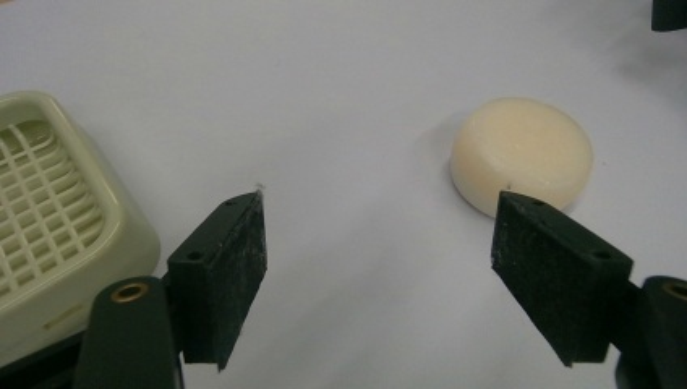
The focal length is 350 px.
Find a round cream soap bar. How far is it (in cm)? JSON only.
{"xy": [520, 153], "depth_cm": 16.6}
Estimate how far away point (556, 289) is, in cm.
7.5
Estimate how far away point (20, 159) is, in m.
0.179
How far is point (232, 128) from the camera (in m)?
0.216
